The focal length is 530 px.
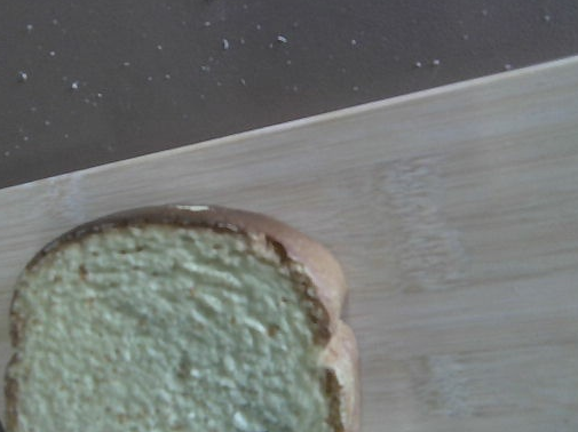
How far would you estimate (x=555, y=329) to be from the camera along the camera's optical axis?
147 mm

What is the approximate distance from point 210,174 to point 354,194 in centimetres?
4.5

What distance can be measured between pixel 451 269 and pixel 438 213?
0.016 meters

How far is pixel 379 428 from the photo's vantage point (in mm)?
162

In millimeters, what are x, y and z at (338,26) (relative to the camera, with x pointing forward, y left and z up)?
(163, -15, 59)

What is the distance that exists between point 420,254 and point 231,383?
64mm

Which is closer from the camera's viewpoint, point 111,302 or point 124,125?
point 111,302

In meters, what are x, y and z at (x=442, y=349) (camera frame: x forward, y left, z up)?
(0.155, -0.044, -0.038)

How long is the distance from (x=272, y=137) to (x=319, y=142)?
0.014 meters

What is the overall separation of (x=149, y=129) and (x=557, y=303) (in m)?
0.137

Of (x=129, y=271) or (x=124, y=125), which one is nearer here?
(x=129, y=271)

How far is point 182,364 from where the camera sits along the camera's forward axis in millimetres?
150

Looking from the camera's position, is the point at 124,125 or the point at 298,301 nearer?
the point at 298,301

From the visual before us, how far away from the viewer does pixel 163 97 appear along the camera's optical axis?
0.180 metres

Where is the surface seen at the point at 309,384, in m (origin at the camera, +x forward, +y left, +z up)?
(0.142, -0.005, -0.044)

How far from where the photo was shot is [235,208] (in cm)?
16.3

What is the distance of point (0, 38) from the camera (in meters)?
0.191

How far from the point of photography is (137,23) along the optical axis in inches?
7.00

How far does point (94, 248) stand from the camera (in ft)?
0.495

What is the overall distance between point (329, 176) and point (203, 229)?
0.131 feet

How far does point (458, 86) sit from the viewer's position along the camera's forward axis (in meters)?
0.144
